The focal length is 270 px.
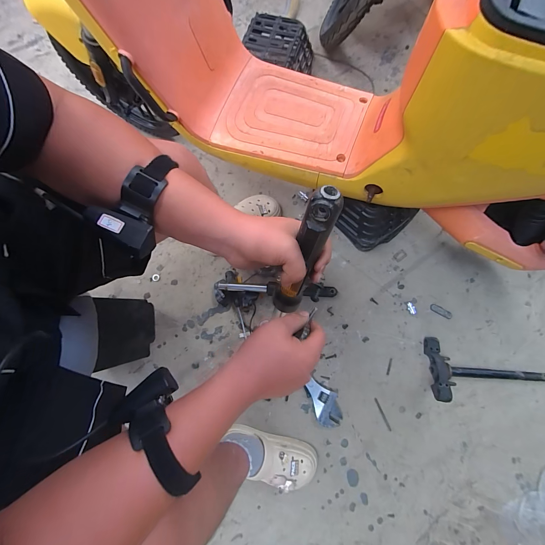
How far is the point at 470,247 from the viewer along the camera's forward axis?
637mm

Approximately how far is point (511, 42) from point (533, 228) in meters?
0.39

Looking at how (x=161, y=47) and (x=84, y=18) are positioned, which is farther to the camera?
(x=161, y=47)

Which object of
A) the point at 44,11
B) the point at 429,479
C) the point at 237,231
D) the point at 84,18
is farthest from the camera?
the point at 429,479

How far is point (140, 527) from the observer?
23.6cm

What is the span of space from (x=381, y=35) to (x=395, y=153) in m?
0.91

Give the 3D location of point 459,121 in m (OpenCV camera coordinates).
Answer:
(0.275, -0.221, 0.397)

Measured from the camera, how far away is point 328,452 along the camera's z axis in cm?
75.8

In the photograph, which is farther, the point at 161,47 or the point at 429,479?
the point at 429,479

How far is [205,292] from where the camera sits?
2.793 feet

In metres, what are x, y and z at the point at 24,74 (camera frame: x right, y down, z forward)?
(-0.225, -0.179, 0.246)

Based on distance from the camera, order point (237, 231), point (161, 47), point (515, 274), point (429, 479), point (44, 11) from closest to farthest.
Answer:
1. point (237, 231)
2. point (161, 47)
3. point (44, 11)
4. point (429, 479)
5. point (515, 274)

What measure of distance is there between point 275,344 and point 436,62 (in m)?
0.43

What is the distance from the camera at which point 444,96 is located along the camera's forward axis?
388mm

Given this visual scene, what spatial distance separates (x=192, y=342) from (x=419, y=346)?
2.274 feet

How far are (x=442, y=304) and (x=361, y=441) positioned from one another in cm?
48.2

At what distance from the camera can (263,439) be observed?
0.72 m

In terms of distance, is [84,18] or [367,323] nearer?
[84,18]

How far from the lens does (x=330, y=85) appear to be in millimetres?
674

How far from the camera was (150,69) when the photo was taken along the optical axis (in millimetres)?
515

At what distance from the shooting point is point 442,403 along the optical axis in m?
0.79

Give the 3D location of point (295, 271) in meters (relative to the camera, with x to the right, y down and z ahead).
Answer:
(0.025, -0.001, 0.297)

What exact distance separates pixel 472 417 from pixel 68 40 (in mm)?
1432
